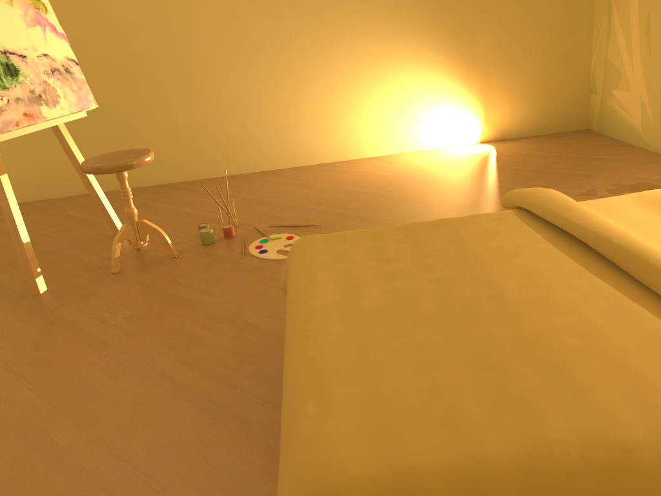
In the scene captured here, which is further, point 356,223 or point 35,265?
point 356,223

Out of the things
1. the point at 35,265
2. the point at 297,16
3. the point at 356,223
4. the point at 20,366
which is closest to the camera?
the point at 20,366

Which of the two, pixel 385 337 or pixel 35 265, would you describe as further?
pixel 35 265

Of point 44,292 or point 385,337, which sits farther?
point 44,292

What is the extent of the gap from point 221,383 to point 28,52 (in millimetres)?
2141

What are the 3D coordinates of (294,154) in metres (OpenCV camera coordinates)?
(-0.28, -0.74, 4.54)

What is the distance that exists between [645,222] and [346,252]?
0.83 m

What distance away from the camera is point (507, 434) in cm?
87

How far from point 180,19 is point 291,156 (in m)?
1.27

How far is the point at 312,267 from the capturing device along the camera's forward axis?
5.12ft

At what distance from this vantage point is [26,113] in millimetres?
2801

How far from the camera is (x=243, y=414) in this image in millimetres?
1683

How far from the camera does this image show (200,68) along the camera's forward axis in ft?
14.0

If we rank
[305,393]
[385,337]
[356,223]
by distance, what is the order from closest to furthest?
[305,393] → [385,337] → [356,223]

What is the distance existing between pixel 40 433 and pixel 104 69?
3231 mm

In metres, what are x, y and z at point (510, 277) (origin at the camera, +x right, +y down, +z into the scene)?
(0.43, 0.07, 1.37)

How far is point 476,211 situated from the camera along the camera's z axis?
3.09 m

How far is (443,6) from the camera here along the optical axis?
4207mm

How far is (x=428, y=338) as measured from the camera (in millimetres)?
1150

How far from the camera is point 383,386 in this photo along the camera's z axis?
3.35 ft

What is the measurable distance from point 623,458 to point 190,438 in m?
1.16

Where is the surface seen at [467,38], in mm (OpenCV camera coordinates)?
(1030, -1573, 4298)

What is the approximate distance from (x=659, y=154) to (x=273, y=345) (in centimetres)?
302
